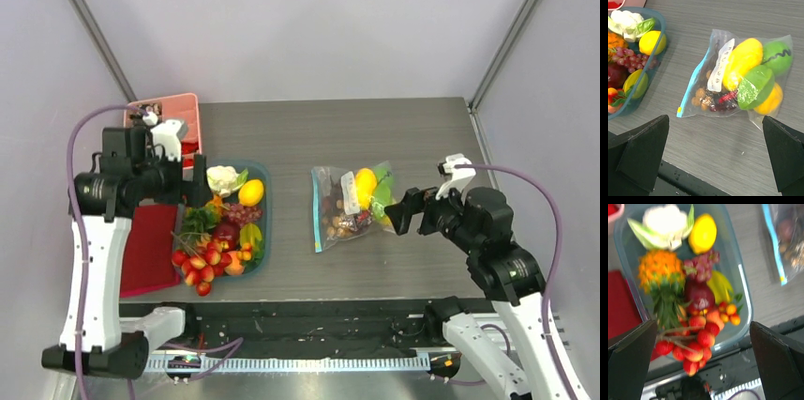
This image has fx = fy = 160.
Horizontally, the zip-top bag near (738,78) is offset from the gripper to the right.
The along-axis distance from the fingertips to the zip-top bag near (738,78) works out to 0.15 m.
